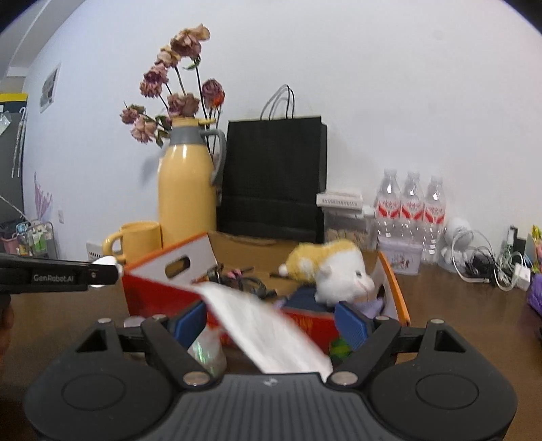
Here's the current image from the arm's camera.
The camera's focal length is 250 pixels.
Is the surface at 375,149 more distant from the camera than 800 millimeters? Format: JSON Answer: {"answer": false}
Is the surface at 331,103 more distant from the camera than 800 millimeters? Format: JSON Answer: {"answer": false}
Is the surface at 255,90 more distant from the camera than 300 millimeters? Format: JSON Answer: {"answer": true}
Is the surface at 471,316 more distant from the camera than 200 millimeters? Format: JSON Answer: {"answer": true}
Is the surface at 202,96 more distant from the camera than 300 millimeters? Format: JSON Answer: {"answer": true}
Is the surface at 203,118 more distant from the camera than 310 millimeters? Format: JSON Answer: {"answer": true}
